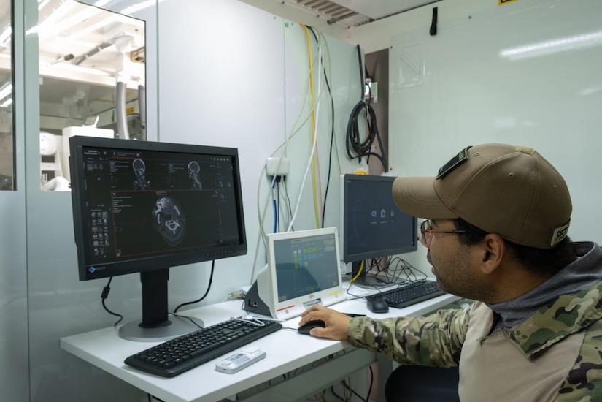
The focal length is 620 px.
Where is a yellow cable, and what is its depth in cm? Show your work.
Location: (312, 123)
Edges: (303, 24), (317, 226)
Size in the image = √((317 − 303)² + (226 − 24)²) = 202 px
Physical size ≈ 74.8 cm
Distance from the camera = focal length × physical size / size in the image = 620 × 74.8 / 202 = 229.6 cm
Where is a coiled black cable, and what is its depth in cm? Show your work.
Location: (371, 123)
Edges: (357, 46), (365, 156)
Size in the image = √((365 − 357)² + (156 − 46)²) = 110 px
Physical size ≈ 43.6 cm
Distance from the camera = focal length × physical size / size in the image = 620 × 43.6 / 110 = 245.7 cm
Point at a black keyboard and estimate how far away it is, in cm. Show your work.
Location: (198, 346)
Edges: (127, 364), (279, 323)
Size in the image = √((279 − 127)² + (364 − 323)²) = 157 px
Physical size ≈ 35.9 cm
Distance from the camera = focal length × physical size / size in the image = 620 × 35.9 / 157 = 141.8 cm
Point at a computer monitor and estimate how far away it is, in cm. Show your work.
Location: (152, 216)
Edges: (144, 142), (170, 338)
Size in the image = √((170 − 144)² + (338 − 142)²) = 198 px
Physical size ≈ 49.7 cm
Distance from the camera = focal length × physical size / size in the image = 620 × 49.7 / 198 = 155.6 cm
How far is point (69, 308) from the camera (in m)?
1.602
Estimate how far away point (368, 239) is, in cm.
212.5
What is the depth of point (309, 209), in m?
2.257
